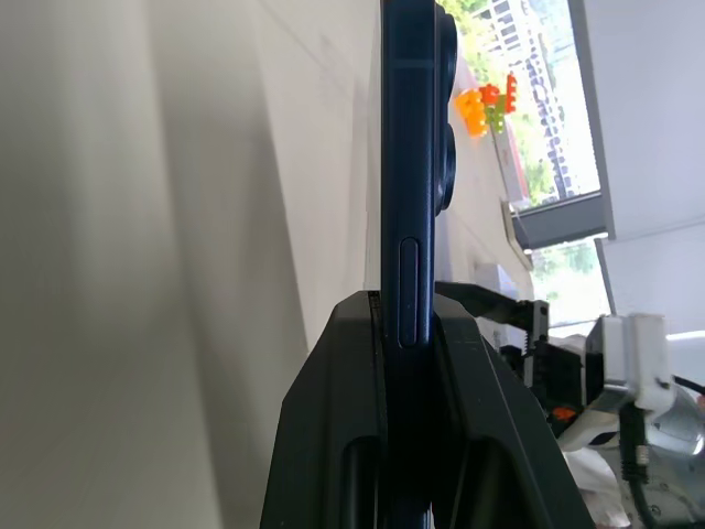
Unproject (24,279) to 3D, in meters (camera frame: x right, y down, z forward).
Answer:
(-0.068, 0.002, 0.090)

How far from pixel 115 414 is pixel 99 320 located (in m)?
0.02

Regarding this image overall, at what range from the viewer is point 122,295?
10.7cm

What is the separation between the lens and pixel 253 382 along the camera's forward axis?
140mm

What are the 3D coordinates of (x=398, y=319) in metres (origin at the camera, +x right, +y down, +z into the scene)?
(0.007, 0.008, 0.070)

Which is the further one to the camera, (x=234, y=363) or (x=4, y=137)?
(x=234, y=363)

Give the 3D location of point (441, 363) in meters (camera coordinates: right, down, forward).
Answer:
(0.014, 0.015, 0.068)

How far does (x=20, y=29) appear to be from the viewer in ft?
0.33

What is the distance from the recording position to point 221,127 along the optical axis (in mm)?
153

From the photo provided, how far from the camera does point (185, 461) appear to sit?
11.2 centimetres

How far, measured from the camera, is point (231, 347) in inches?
5.31

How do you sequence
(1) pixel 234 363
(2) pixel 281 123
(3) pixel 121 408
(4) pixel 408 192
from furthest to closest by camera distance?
(2) pixel 281 123, (1) pixel 234 363, (3) pixel 121 408, (4) pixel 408 192

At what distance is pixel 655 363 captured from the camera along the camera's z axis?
0.21m

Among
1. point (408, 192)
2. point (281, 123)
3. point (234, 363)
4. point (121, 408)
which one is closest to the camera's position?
point (408, 192)

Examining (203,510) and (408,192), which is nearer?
(408,192)

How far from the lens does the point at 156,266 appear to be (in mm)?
118

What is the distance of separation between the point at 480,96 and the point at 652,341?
0.51m

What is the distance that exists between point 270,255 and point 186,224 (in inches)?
1.47

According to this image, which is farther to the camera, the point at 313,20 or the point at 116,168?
the point at 313,20

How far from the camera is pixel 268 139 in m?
0.17

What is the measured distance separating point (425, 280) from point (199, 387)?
0.08m

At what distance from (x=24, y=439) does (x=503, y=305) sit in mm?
252

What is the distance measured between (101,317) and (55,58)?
65 mm
